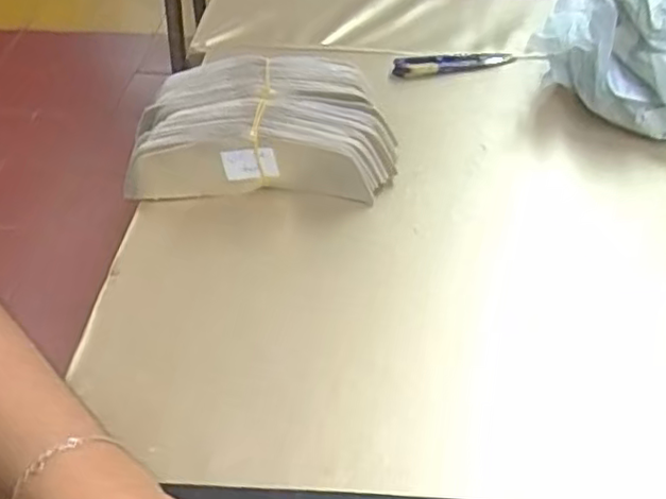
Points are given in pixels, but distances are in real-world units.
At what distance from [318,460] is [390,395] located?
52mm

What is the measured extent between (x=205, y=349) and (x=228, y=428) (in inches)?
2.16

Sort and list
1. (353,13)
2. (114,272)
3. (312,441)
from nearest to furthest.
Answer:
1. (312,441)
2. (114,272)
3. (353,13)

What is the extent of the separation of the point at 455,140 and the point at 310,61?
0.121m

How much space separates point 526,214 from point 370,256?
106mm

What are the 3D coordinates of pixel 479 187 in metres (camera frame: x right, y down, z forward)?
(0.101, -0.043, 0.466)

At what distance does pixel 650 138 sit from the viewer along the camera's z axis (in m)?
0.485

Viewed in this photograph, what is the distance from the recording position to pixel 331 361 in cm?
38.0

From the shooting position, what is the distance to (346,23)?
62.8cm

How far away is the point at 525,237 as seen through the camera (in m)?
0.429

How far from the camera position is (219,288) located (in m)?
0.425

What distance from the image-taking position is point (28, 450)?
0.257 meters

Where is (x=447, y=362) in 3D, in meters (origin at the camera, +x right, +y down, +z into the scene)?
(0.064, 0.063, 0.375)

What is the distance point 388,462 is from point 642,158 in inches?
11.29

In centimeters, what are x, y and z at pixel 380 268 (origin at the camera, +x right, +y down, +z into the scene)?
(3.0, 1.2, 42.7)

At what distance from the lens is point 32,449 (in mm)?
257

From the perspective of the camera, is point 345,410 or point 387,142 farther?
point 387,142

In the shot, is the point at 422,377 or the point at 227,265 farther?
the point at 227,265

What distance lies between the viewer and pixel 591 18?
495mm

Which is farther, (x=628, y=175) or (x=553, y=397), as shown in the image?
(x=628, y=175)

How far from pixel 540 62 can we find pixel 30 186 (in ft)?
4.676

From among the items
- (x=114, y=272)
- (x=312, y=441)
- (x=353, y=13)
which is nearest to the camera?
(x=312, y=441)

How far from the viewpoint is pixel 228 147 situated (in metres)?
0.438
